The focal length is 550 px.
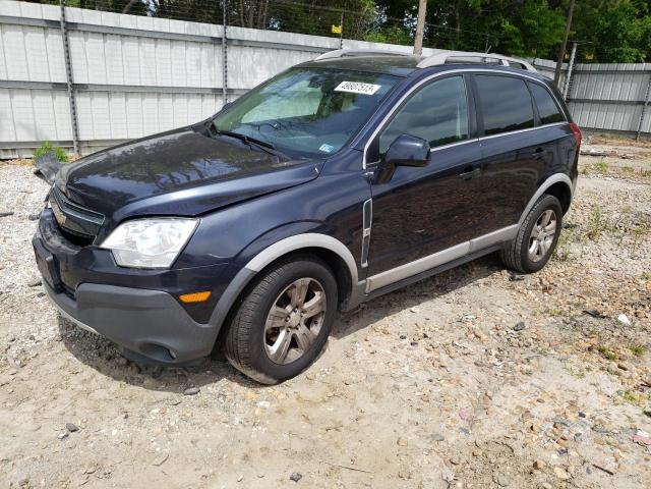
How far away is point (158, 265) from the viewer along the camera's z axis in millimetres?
2693

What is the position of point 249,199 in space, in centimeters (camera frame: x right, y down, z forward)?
(-40, -24, 290)

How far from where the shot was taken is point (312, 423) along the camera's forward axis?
3.01m

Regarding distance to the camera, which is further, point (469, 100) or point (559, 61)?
point (559, 61)

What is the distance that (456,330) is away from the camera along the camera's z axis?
4113mm

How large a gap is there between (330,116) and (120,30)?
6998 millimetres

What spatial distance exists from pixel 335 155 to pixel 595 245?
417 centimetres

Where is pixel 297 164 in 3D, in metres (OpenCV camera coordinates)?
(-0.16, -0.47, 3.21)

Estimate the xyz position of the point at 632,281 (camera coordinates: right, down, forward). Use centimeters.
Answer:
(293, 35, 524)

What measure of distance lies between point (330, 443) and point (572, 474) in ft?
4.01

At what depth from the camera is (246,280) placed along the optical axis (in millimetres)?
2836

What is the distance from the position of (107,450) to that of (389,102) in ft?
8.47

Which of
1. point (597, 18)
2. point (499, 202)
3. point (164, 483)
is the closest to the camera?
point (164, 483)

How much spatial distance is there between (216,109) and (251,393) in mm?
8450

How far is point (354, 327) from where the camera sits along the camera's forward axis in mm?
4035

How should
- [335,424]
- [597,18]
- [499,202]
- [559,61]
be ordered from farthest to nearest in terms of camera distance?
[597,18], [559,61], [499,202], [335,424]

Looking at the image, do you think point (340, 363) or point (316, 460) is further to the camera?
point (340, 363)

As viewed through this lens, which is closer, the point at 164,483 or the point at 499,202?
the point at 164,483

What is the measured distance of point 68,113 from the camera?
29.5 ft

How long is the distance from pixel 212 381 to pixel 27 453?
1.01 m

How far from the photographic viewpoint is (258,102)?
425cm

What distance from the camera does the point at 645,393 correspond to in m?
3.45

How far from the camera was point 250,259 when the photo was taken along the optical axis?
9.27 ft
